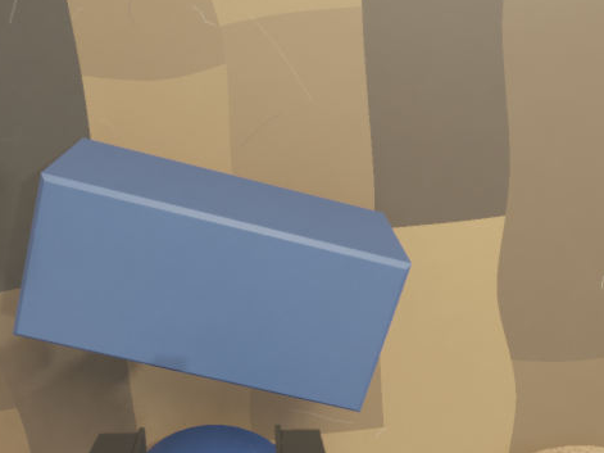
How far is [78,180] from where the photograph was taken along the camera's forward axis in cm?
15.6

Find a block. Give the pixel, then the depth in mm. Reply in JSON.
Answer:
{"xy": [209, 275], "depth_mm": 164}

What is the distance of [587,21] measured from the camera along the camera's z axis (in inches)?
7.49

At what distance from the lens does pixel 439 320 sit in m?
0.219

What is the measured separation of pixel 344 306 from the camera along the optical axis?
0.554ft

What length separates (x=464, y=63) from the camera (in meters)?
0.192

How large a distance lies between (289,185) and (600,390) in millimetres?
127

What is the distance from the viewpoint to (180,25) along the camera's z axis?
7.22 inches

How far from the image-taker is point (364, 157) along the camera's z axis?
20.0 centimetres

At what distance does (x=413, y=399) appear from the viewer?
0.229 m

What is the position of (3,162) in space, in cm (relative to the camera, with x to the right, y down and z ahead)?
(-8.8, -1.9, 19.3)

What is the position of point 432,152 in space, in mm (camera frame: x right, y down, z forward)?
(39, -22, 200)
